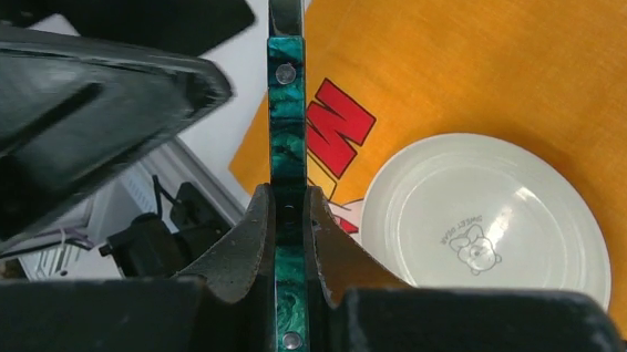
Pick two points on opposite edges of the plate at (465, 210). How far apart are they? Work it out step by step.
True size: about 18.4 cm
Edges: (365, 200), (600, 229)
Size in pixels = sqrt((600 - 365)^2 + (229 - 200)^2) = 237 px
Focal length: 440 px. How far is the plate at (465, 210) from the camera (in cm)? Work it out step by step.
Distance from the camera = focal length * true size / size in pixels = 440 * 18.4 / 237 = 34.2 cm
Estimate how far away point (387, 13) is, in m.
0.407
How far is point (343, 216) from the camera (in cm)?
45.0
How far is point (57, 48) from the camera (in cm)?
11.3
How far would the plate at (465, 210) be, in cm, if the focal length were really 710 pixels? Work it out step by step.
Distance from the camera = focal length * true size / size in pixels = 710 * 18.4 / 237 = 55.1 cm
